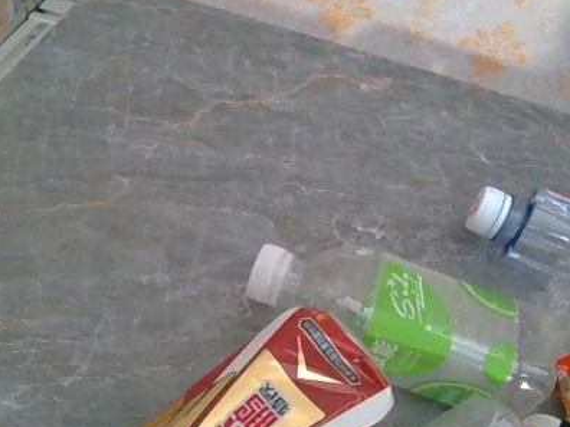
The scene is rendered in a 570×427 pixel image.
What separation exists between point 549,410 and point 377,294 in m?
0.126

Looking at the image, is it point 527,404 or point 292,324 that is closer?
point 292,324

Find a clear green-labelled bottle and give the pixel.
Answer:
[431,332]

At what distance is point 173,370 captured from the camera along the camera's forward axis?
297 millimetres

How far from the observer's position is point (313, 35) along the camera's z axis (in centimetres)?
53.7

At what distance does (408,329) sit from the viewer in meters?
0.278

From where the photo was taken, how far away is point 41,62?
0.439m

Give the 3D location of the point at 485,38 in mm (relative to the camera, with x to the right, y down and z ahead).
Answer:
(175, -153, 505)

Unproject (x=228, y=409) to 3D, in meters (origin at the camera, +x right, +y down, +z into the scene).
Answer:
(-0.023, 0.079, 0.223)

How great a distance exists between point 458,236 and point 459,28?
0.206 m

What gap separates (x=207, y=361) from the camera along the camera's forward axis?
304mm

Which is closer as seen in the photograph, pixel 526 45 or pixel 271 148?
pixel 271 148

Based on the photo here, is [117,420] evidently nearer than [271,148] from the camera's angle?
Yes

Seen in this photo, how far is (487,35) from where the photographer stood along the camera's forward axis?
1.648 feet

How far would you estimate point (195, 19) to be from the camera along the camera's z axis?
0.517 m

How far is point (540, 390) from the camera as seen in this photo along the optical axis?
10.99 inches

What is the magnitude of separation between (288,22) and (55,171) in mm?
270

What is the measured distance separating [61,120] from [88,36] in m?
0.106
